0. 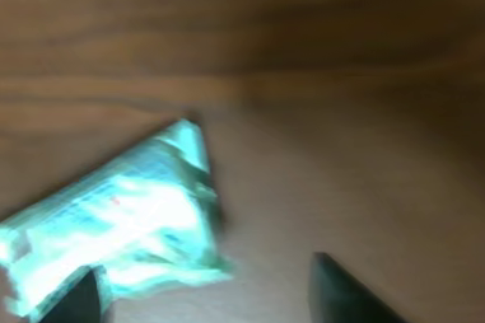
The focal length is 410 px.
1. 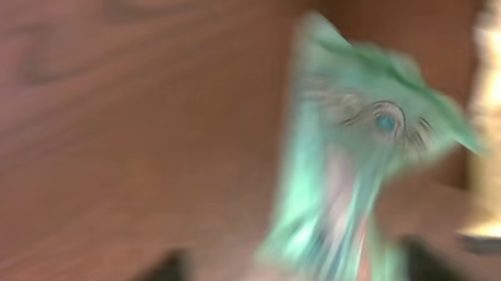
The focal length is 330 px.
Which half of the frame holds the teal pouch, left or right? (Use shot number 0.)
left
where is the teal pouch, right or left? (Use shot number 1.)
right
